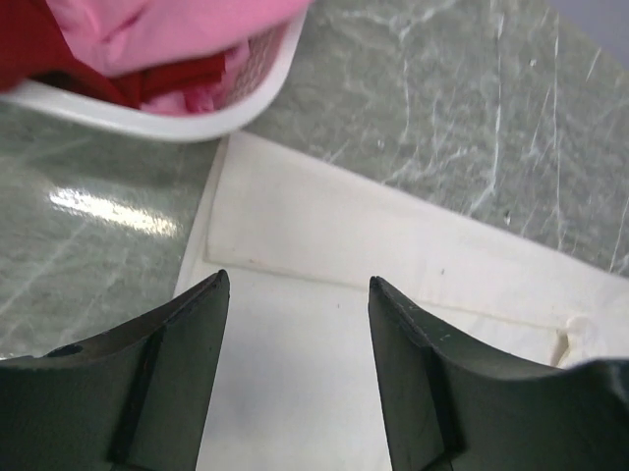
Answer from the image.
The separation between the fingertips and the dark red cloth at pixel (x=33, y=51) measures 143 mm.
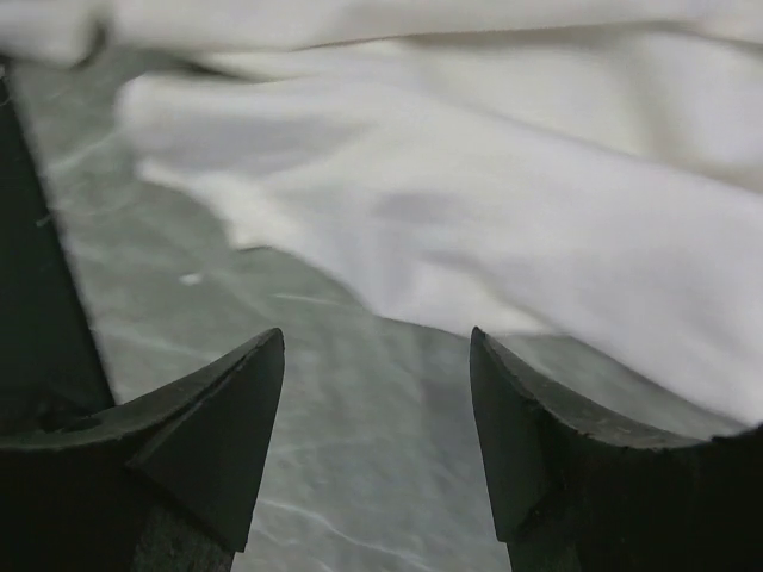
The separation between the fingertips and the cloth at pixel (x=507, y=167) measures 135 mm.
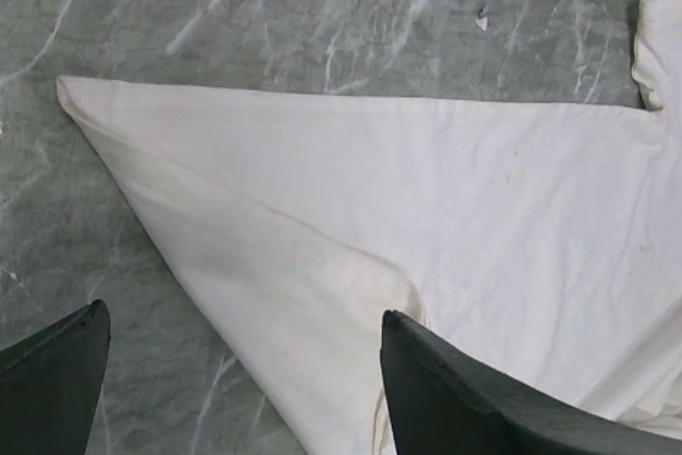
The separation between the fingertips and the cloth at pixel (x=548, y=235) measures 296 mm.
